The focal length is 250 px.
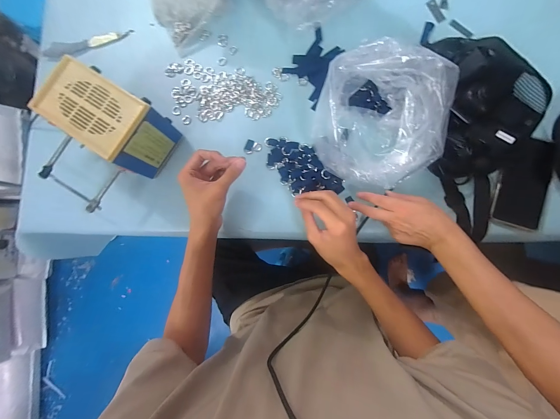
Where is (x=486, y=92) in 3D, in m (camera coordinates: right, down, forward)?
(0.321, -0.182, 0.385)

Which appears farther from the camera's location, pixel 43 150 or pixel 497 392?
pixel 43 150

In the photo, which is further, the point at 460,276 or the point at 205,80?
the point at 205,80

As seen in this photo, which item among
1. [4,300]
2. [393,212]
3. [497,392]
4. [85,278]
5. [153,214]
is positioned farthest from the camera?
[85,278]

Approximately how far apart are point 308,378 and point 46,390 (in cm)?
168.5

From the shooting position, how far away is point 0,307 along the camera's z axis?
1038 millimetres

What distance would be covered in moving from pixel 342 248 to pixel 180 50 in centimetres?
52.7

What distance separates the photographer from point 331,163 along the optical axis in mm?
452

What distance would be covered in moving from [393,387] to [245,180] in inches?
15.11

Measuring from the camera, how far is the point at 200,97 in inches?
20.30

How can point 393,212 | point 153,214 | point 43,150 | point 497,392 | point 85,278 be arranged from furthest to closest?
point 85,278, point 43,150, point 153,214, point 393,212, point 497,392

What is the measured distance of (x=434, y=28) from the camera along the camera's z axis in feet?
1.606

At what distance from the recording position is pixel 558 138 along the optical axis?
43.4 cm

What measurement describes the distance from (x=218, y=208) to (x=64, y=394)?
1638 mm

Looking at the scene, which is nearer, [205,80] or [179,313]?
[179,313]

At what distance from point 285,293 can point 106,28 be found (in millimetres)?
720

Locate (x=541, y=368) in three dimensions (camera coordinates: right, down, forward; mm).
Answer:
(249, 151, 236)

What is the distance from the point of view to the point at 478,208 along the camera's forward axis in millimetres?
436

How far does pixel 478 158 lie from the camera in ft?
1.434

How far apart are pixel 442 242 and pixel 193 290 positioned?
1.277 feet

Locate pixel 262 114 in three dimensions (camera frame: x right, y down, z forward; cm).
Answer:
(-3.5, -19.2, 50.2)

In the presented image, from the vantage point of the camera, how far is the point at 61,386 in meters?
1.273

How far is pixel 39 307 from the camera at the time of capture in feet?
4.092
